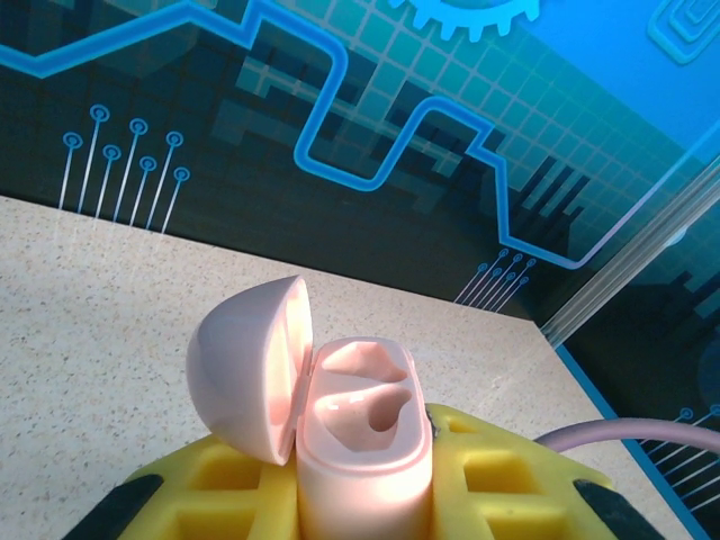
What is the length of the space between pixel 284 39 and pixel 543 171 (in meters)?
0.42

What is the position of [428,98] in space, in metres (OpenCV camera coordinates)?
(0.083, -0.209, 0.534)

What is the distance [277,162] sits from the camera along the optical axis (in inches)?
21.01

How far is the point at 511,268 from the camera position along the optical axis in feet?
2.57

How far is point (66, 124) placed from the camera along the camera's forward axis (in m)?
0.44

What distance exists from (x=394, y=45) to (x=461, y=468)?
503 mm

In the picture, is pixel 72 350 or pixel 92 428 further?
pixel 72 350

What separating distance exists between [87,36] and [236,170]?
189 millimetres

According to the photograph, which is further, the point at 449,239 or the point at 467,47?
the point at 449,239

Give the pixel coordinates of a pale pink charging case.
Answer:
[361,446]

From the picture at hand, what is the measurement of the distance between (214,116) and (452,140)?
0.988ft

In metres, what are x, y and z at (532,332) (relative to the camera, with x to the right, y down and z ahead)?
(0.345, 0.126, 0.871)

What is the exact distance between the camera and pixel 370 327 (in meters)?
0.61

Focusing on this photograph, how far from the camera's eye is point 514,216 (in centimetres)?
70.2

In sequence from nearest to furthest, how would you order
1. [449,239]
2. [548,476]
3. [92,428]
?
[548,476] → [92,428] → [449,239]

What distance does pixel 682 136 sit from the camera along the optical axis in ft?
2.24

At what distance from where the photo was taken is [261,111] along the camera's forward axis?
490 millimetres

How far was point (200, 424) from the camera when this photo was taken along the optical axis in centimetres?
38.1
